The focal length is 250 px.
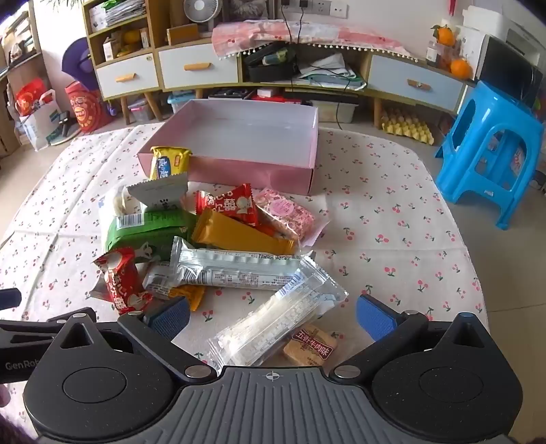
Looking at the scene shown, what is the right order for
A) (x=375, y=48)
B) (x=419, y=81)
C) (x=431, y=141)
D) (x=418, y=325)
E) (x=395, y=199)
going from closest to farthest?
1. (x=418, y=325)
2. (x=395, y=199)
3. (x=375, y=48)
4. (x=419, y=81)
5. (x=431, y=141)

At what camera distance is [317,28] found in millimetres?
775

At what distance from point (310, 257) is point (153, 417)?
200mm

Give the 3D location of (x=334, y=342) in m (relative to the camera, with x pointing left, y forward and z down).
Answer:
(-0.051, 0.197, 0.089)

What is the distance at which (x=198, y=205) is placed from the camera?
11.65 inches

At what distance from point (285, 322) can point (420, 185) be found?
31.4cm

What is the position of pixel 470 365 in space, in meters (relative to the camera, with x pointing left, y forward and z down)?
(-0.053, 0.047, 0.035)

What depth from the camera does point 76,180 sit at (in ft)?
1.189

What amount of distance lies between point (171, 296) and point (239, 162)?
18.1cm

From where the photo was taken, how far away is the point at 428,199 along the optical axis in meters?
0.334

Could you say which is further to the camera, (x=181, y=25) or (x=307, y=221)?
(x=181, y=25)

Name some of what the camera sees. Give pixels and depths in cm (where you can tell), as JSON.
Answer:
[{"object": "clear-wrapped white bar", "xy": [276, 321]}, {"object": "pink-wrapped bar", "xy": [287, 213], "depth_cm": 27.9}, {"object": "drawer cabinet", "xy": [197, 68], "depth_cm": 89.3}, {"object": "blue plastic stool", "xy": [491, 150]}, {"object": "green pack", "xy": [146, 229], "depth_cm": 23.3}, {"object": "yellow packet", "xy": [168, 162], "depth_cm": 29.4}]

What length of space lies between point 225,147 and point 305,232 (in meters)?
0.225

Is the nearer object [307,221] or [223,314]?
[223,314]

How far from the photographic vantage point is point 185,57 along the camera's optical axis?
33.65 inches

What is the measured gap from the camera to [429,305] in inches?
9.19

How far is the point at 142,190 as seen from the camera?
22.8 centimetres

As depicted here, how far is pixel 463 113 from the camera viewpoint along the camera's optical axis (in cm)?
74.4
